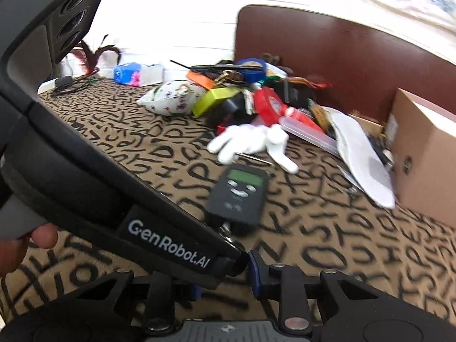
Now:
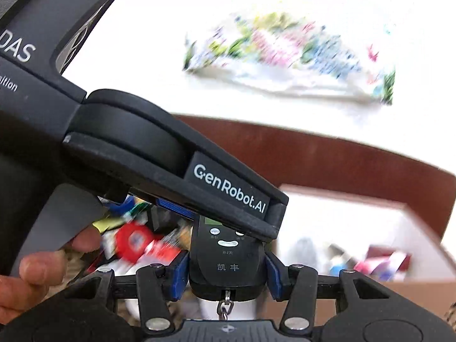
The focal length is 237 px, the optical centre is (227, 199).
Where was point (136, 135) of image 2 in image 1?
moved
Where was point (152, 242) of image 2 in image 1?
[292, 109]
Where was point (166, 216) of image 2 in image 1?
[295, 94]
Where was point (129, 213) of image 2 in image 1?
[260, 84]
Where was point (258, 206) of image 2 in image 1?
moved
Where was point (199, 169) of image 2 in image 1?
moved
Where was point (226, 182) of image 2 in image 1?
moved
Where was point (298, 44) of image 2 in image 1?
out of view
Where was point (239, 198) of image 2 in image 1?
moved
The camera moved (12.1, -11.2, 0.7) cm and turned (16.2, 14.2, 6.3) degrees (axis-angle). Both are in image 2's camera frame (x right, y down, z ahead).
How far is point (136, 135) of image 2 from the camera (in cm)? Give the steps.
Same point in image 1: it moved, so can't triangulate
Estimated depth: about 5.6 cm
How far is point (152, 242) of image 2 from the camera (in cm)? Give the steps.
Same point in image 1: (292, 109)
Lens distortion: too large to triangulate
Estimated depth: about 36.6 cm
